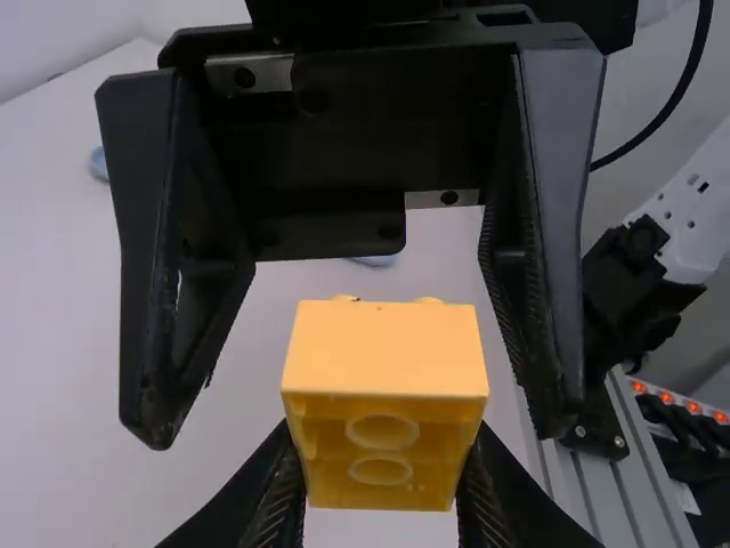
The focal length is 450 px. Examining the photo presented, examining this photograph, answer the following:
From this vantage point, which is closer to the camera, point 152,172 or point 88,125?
point 152,172

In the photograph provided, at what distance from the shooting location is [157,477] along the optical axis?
30.5 cm

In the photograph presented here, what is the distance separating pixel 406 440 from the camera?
7.2 cm

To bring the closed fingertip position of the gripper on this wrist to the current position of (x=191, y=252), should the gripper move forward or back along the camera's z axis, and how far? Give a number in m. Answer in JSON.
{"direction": "forward", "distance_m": 0.030}

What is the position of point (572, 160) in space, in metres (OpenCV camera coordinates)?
(0.039, -0.023, 0.088)

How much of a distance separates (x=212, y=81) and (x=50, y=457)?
30.2cm

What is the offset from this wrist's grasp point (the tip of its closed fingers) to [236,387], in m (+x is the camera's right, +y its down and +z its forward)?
(-0.117, 0.057, 0.279)

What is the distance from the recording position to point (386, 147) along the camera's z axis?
0.12m

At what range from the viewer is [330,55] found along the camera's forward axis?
0.341 ft

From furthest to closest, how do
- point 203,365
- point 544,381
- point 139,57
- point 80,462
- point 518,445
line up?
1. point 139,57
2. point 518,445
3. point 80,462
4. point 203,365
5. point 544,381

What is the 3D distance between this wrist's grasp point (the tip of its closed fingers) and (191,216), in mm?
72

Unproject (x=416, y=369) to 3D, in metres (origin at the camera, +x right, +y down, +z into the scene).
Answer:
(0.006, 0.014, 0.067)

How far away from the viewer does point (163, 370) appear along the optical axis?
8.5 cm

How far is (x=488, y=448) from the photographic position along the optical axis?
75 millimetres

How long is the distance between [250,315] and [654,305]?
0.36 m

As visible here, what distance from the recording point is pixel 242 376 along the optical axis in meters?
0.38

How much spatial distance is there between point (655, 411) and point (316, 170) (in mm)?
663

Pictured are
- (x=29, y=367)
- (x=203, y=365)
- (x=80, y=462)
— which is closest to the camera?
(x=203, y=365)

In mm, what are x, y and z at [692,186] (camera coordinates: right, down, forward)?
(241, -69, 333)

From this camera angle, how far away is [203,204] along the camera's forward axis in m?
0.11

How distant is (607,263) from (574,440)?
170 mm

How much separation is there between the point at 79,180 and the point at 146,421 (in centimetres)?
52.2

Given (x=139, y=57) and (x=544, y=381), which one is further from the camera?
(x=139, y=57)

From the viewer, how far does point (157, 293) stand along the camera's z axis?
0.09 metres

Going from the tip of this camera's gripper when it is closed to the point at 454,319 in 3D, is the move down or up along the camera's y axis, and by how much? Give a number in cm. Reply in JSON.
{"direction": "up", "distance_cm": 2.8}

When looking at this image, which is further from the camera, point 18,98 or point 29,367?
point 18,98

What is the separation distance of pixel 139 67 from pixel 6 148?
0.31 meters
